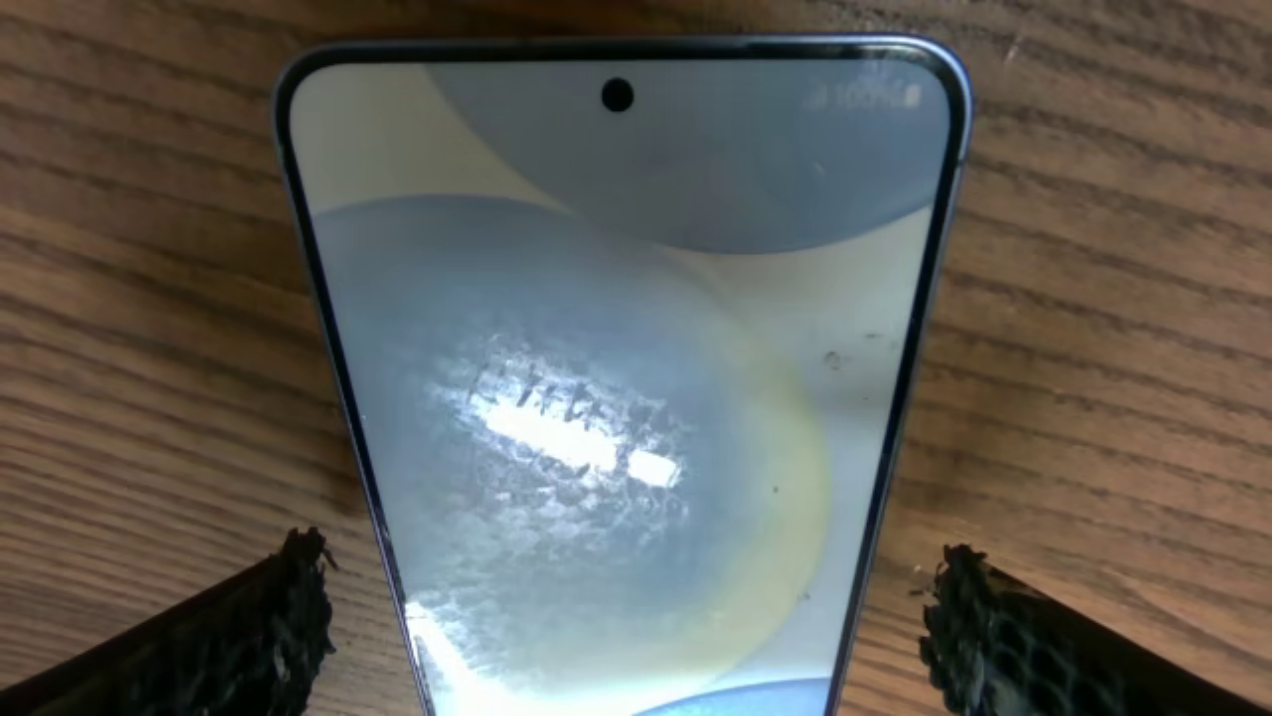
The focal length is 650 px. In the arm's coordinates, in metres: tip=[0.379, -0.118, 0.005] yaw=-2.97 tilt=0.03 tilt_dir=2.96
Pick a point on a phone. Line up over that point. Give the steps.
Phone: pixel (625, 221)
Spot straight below the gripper: (630, 555)
Error right in the picture ~ -0.002 m
Error up in the picture ~ 0.053 m
Picture right, in the arm's axes = (cos(yaw), sin(yaw)) = (cos(-2.97), sin(-2.97)) = (-0.985, -0.171)
Picture up, in the arm's axes = (-sin(yaw), cos(yaw)) = (0.171, -0.985)
Move = error right * picture right + error up * picture up = -0.002 * (-0.985, -0.171) + 0.053 * (0.171, -0.985) = (0.011, -0.052) m
New position = tip + move = (0.379, -0.118) + (0.011, -0.052) = (0.390, -0.170) m
Distance to move = sqrt(0.011**2 + (-0.052)**2) = 0.053 m
Lined up to begin with (within 0.02 m)? 0.053 >= 0.02, so no
